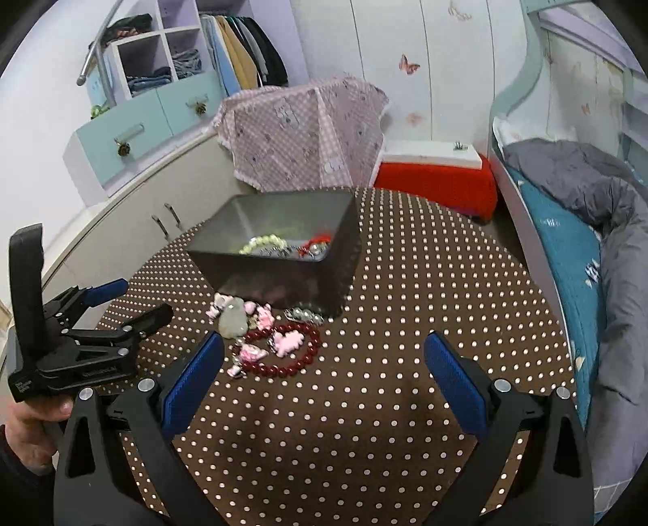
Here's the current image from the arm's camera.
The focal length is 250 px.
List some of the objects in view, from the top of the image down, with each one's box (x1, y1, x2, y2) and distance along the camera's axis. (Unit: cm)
- pink checkered cloth: [213, 77, 389, 192]; 79.3 cm
- red storage box: [374, 155, 497, 222]; 113.1 cm
- dark gray plastic box: [187, 190, 362, 316]; 18.0 cm
- red string bracelet: [298, 234, 332, 257]; 27.0 cm
- light green bead bracelet: [239, 234, 288, 255]; 29.7 cm
- dark red bead bracelet: [232, 322, 321, 378]; 19.9 cm

